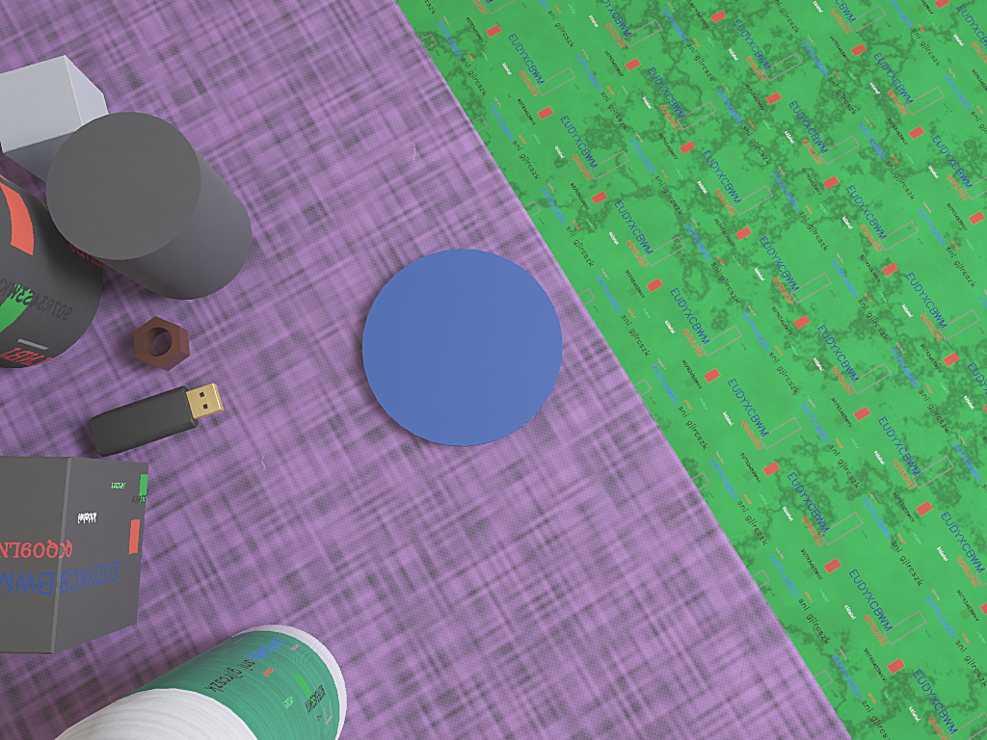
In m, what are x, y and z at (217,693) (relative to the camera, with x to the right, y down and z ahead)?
(-0.078, 0.092, 0.231)

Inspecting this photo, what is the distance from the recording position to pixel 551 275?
35.5 centimetres

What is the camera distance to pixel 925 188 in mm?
1247

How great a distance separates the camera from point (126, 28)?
1.223 feet

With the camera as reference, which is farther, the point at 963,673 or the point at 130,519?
the point at 963,673

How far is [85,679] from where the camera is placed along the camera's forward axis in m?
0.331

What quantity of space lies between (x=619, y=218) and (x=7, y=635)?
108.1 centimetres

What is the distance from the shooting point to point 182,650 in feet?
1.091

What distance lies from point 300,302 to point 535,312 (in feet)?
0.335

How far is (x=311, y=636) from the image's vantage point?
0.333 metres

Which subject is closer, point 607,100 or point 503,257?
point 503,257

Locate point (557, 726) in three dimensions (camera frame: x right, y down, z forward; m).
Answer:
(0.026, 0.144, 0.328)

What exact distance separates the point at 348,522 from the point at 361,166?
0.513 ft

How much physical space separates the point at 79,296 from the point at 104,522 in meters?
0.094

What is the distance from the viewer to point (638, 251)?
4.045 feet

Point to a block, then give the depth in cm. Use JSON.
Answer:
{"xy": [44, 111], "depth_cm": 33.1}

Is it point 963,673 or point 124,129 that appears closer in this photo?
point 124,129

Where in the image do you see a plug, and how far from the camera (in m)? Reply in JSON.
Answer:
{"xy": [153, 418], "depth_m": 0.339}

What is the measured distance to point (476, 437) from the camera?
34.1cm
